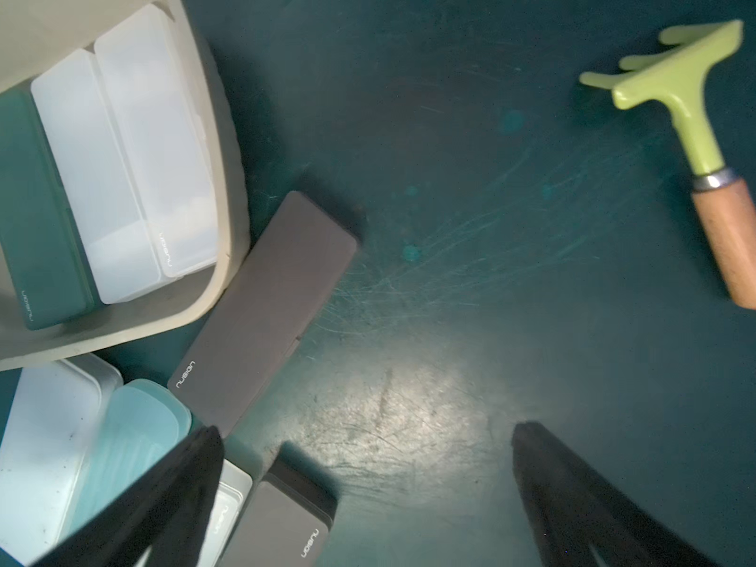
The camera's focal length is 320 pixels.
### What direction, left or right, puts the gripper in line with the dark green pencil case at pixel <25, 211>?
Going by the photo, left.

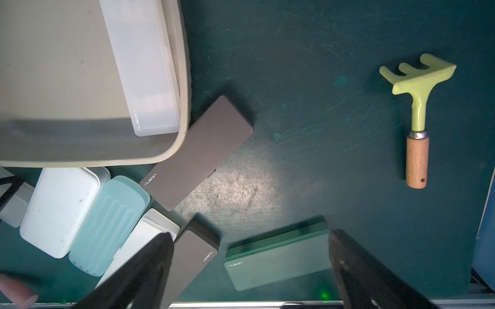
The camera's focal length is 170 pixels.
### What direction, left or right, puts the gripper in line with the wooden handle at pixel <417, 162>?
Going by the photo, right.

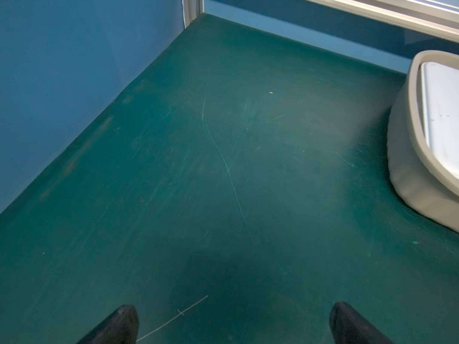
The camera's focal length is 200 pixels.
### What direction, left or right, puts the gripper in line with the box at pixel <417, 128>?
Going by the photo, right.

